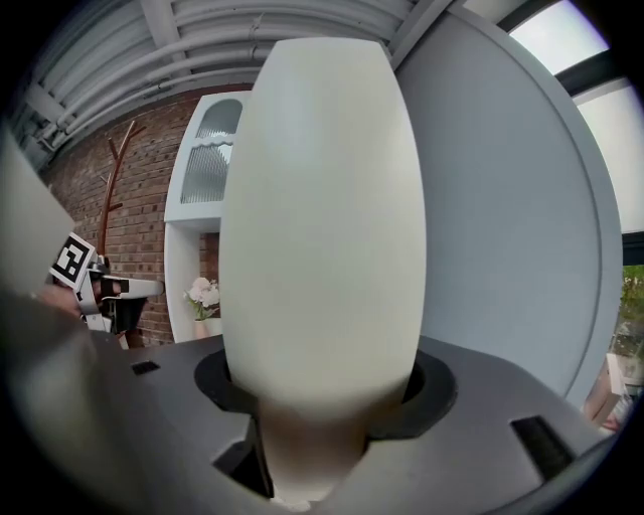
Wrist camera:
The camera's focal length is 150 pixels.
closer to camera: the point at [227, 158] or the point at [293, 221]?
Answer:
the point at [293, 221]
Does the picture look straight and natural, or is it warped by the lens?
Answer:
It is strongly warped by a fisheye lens, with dark corners around the view.
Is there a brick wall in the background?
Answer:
Yes, a reddish-brown brick wall is visible behind the cabinet.
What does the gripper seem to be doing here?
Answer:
Holding or handling a large pale object
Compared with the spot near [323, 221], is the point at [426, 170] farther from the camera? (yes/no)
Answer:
yes
